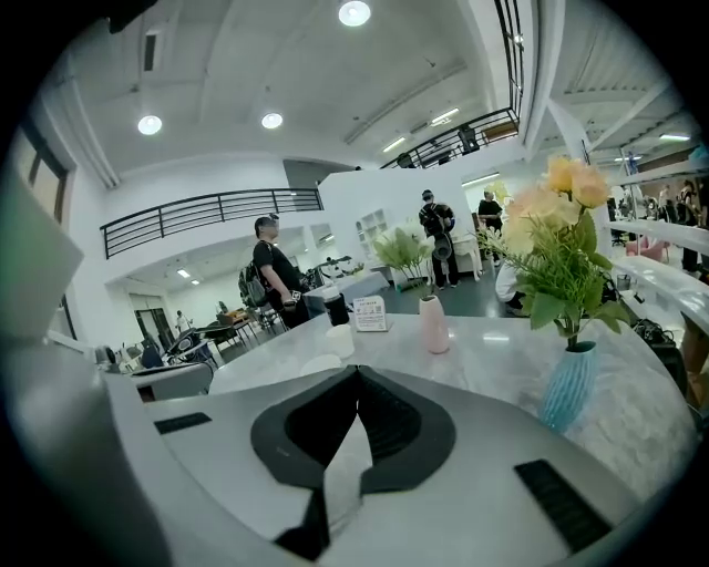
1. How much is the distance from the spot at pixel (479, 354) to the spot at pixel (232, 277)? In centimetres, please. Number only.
569.9
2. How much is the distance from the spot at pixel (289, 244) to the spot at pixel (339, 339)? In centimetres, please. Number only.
515.4
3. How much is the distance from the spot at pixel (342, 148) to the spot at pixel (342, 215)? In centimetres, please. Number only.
337.2
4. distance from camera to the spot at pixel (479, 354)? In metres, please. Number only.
0.285
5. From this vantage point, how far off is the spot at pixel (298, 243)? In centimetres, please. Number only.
480.5
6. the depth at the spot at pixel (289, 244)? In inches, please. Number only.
193.1
